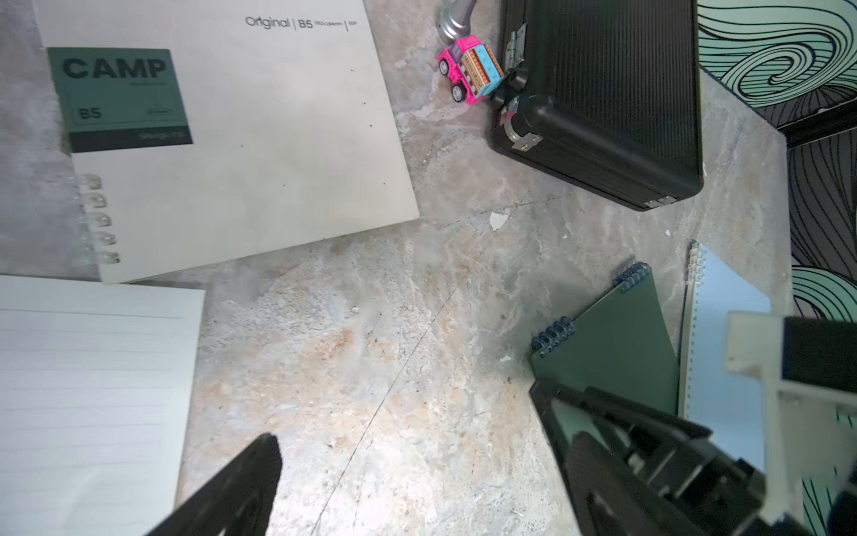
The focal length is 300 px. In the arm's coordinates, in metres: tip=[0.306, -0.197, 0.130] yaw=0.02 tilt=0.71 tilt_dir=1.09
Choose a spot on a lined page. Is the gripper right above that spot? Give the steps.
Lined page: pixel (96, 345)
Where the gripper would land: (354, 377)
Offset right in the picture ≈ -0.136 m
Offset up in the picture ≈ 0.025 m
Picture right, in the arm's axes = (cos(yaw), sin(yaw)) = (cos(0.02), sin(0.02)) = (1.000, 0.020)
Picture up, in the arm's axes = (-sin(yaw), cos(yaw)) = (-0.020, 1.000)
Move = offset right × picture right + offset up × picture up = -0.136 × (1.000, 0.020) + 0.025 × (-0.020, 1.000) = (-0.137, 0.022) m
New position = tip + move = (0.306, -0.197) + (-0.137, 0.022) = (0.169, -0.175) m
Length of the move = √((-0.137)² + 0.022²) = 0.139 m
Lined up (within 0.02 m)? 0.139 ≥ 0.02, so no
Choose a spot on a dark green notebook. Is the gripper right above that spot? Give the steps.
Dark green notebook: pixel (608, 350)
Where the gripper would land: (354, 377)
Offset right in the picture ≈ 0.247 m
Offset up in the picture ≈ 0.007 m
Picture right, in the arm's axes = (cos(yaw), sin(yaw)) = (cos(0.02), sin(0.02)) = (1.000, 0.020)
Picture up, in the arm's axes = (-sin(yaw), cos(yaw)) = (-0.020, 1.000)
Move = offset right × picture right + offset up × picture up = 0.247 × (1.000, 0.020) + 0.007 × (-0.020, 1.000) = (0.247, 0.012) m
New position = tip + move = (0.306, -0.197) + (0.247, 0.012) = (0.553, -0.185) m
Length of the move = √(0.247² + 0.012²) = 0.247 m
Lined up (within 0.02 m)? 0.247 ≥ 0.02, so no
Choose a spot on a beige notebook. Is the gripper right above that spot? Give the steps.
Beige notebook: pixel (224, 103)
Where the gripper would land: (354, 377)
Offset right in the picture ≈ -0.088 m
Offset up in the picture ≈ 0.166 m
Picture right, in the arm's axes = (cos(yaw), sin(yaw)) = (cos(0.02), sin(0.02)) = (1.000, 0.020)
Picture up, in the arm's axes = (-sin(yaw), cos(yaw)) = (-0.020, 1.000)
Move = offset right × picture right + offset up × picture up = -0.088 × (1.000, 0.020) + 0.166 × (-0.020, 1.000) = (-0.091, 0.164) m
New position = tip + move = (0.306, -0.197) + (-0.091, 0.164) = (0.215, -0.033) m
Length of the move = √((-0.091)² + 0.164²) = 0.188 m
Lined up (within 0.02 m)? 0.188 ≥ 0.02, so no
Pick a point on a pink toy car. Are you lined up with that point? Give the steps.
Pink toy car: pixel (468, 64)
Where the gripper would land: (354, 377)
Offset right in the picture ≈ 0.075 m
Offset up in the picture ≈ 0.221 m
Picture right, in the arm's axes = (cos(yaw), sin(yaw)) = (cos(0.02), sin(0.02)) = (1.000, 0.020)
Picture up, in the arm's axes = (-sin(yaw), cos(yaw)) = (-0.020, 1.000)
Move = offset right × picture right + offset up × picture up = 0.075 × (1.000, 0.020) + 0.221 × (-0.020, 1.000) = (0.071, 0.223) m
New position = tip + move = (0.306, -0.197) + (0.071, 0.223) = (0.377, 0.026) m
Length of the move = √(0.071² + 0.223²) = 0.234 m
Lined up (within 0.02 m)? 0.234 ≥ 0.02, so no
